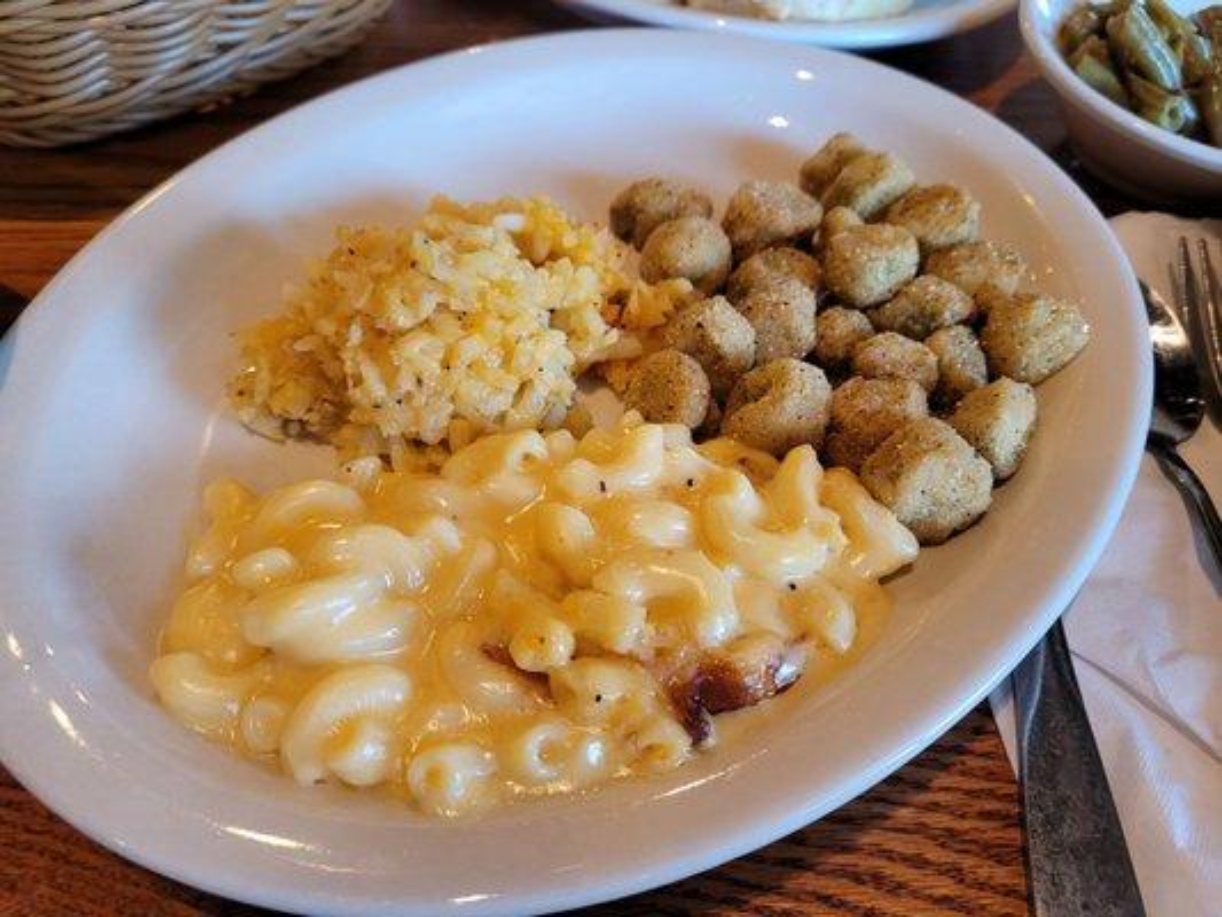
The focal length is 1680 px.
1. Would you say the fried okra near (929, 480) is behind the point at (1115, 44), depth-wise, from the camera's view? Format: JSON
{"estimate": false}
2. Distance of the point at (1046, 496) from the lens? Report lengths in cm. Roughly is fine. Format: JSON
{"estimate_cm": 32}
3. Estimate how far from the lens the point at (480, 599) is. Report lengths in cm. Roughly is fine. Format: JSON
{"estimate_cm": 30}
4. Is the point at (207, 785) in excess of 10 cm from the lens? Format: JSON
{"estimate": true}
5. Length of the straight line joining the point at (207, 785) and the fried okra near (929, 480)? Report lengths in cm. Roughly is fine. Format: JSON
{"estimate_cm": 14}
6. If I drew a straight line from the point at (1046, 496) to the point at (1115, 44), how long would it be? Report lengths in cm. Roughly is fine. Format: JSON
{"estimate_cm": 16}
